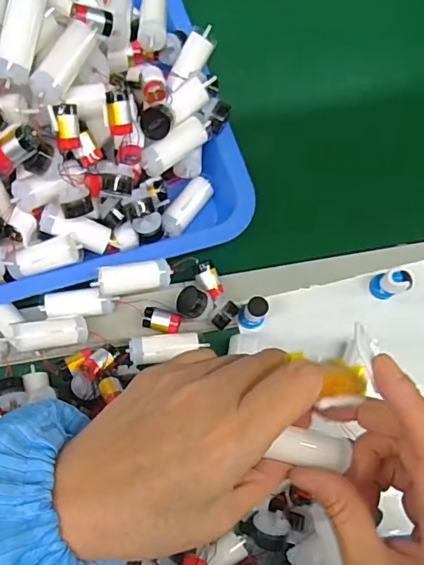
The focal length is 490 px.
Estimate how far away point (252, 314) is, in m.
0.346
